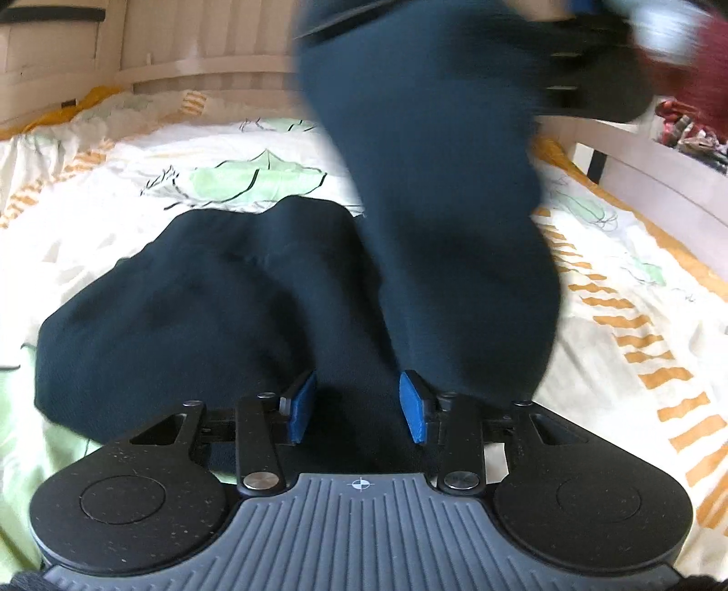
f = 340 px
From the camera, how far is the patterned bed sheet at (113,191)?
14.2in.

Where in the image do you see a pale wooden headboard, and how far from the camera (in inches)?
(204,54), 36.5in

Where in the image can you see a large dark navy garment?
(204,309)

